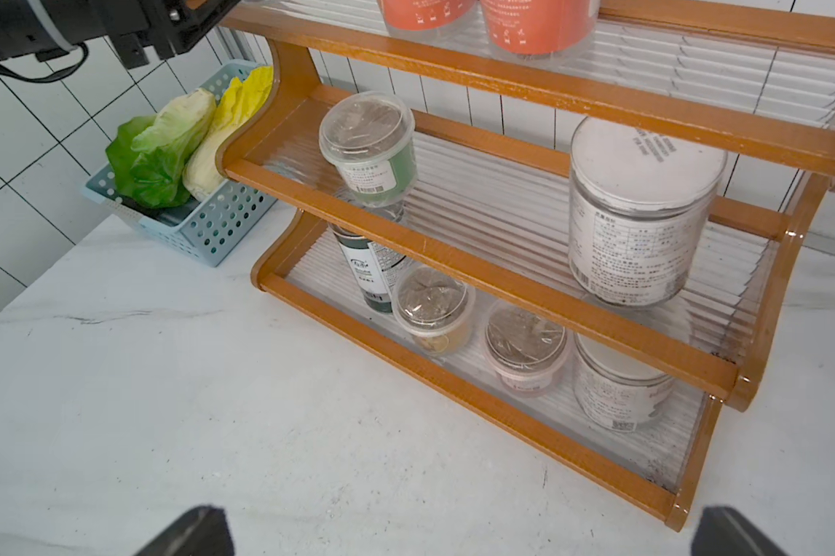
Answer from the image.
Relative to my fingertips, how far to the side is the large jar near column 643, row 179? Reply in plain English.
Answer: Looks like 9.7 cm right.
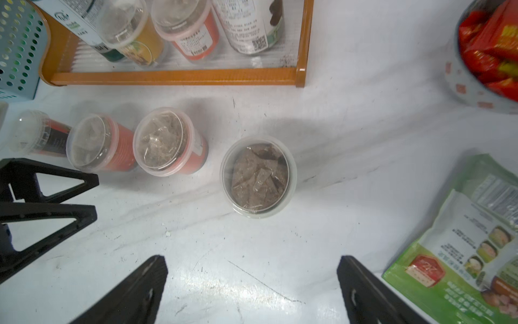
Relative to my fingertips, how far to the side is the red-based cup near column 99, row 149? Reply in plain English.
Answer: Looks like 20.3 cm left.
